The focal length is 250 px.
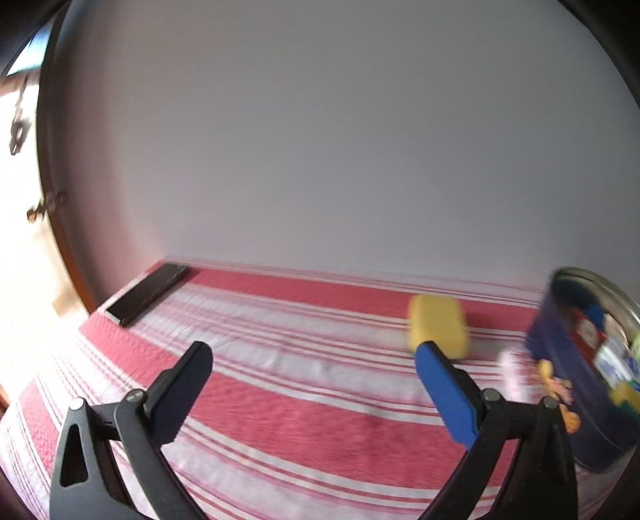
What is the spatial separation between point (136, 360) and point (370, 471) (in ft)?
0.812

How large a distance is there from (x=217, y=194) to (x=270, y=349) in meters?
0.241

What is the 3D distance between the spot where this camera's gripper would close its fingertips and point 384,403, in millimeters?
91

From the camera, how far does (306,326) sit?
250mm

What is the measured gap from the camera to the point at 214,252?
15.34 inches

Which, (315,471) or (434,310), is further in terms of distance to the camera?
(434,310)

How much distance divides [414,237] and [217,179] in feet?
0.929

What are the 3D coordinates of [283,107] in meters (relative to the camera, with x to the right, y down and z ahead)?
(-0.039, -0.200, 0.247)

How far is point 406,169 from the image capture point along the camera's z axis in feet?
0.816

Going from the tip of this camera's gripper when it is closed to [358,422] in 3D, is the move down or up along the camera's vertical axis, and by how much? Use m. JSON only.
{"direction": "down", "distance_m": 0.074}

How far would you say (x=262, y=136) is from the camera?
0.895 feet

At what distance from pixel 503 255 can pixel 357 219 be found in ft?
0.680

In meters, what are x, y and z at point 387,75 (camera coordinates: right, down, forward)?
(0.079, -0.216, 0.194)

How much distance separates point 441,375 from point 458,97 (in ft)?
0.905

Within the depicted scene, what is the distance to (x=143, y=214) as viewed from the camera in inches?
15.45

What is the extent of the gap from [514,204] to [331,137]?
24.0 centimetres

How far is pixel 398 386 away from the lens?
177mm

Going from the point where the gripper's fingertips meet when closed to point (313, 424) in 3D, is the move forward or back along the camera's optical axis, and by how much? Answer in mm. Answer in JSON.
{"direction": "forward", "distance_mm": 24}

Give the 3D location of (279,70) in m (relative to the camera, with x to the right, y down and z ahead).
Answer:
(-0.043, -0.245, 0.219)

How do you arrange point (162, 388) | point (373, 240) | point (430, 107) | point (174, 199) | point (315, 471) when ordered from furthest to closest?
1. point (174, 199)
2. point (373, 240)
3. point (430, 107)
4. point (315, 471)
5. point (162, 388)

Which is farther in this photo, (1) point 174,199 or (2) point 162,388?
(1) point 174,199

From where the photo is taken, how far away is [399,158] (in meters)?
0.245

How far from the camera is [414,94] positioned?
199 millimetres

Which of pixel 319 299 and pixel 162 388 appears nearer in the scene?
pixel 162 388

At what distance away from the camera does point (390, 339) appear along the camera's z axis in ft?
0.740

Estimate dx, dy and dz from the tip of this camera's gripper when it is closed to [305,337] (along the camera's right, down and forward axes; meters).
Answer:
(-0.009, 0.028, 0.105)

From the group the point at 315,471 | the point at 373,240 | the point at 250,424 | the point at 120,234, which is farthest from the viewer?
the point at 120,234
